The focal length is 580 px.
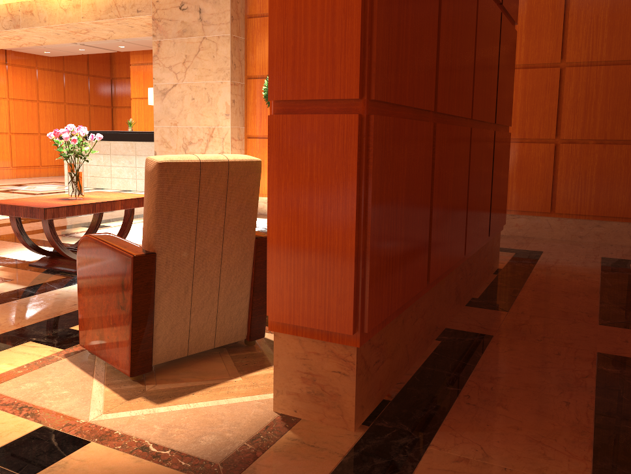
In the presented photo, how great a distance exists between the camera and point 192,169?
2393 millimetres

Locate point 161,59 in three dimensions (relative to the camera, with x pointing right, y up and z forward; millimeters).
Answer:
(-2166, 2495, 8010)

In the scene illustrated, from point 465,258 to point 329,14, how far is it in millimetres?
2071

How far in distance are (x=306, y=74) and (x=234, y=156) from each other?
0.73m

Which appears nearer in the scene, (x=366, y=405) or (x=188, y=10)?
(x=366, y=405)

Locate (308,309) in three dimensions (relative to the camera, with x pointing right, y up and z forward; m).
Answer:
(-0.02, -0.26, 2.07)

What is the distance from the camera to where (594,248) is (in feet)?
19.2

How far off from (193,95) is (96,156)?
4.53 metres

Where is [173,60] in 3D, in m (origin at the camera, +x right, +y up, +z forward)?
(-1.97, 2.45, 7.92)

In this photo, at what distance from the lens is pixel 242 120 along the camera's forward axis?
790 centimetres

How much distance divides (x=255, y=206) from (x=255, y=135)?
5378 mm

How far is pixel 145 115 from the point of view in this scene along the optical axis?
13646 millimetres

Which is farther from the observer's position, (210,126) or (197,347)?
(210,126)

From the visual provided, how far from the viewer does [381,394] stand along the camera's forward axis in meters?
2.34

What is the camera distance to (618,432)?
84.1 inches

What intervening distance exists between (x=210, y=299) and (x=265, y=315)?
36 centimetres

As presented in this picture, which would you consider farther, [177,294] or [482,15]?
[482,15]

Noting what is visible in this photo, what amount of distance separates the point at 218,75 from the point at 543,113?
4.11 meters

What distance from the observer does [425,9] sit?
2325 millimetres

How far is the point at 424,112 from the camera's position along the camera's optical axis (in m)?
2.49

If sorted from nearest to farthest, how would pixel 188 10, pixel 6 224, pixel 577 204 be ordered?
pixel 577 204 → pixel 6 224 → pixel 188 10

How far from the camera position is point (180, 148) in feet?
26.5

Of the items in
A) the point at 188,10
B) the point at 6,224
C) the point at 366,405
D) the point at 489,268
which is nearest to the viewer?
the point at 366,405
